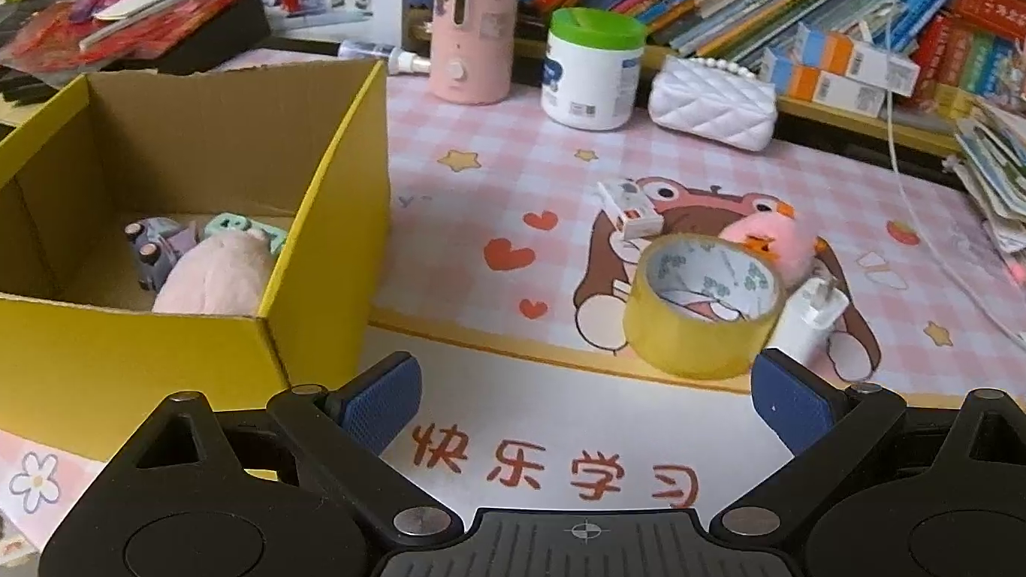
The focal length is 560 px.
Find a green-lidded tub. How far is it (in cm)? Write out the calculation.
Position in the image: (590, 68)
Edges: (543, 63), (639, 77)
Size in the image = √((639 − 543)² + (77 − 63)²) = 97 px
Physical size ≈ 9.2 cm
Depth = focal length × physical size / size in the image = 560 × 9.2 / 97 = 53.1 cm
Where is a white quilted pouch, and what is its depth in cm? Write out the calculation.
Position in the image: (710, 101)
Edges: (653, 81), (776, 117)
Size in the image = √((776 − 653)² + (117 − 81)²) = 128 px
Physical size ≈ 12.5 cm
Depth = focal length × physical size / size in the image = 560 × 12.5 / 128 = 54.7 cm
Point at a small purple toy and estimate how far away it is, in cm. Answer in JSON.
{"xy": [155, 247], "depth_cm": 24.9}
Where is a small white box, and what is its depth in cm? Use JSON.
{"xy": [631, 210], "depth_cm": 40.5}
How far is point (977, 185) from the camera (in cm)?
50.1
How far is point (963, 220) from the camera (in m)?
0.519
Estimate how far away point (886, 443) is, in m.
0.079
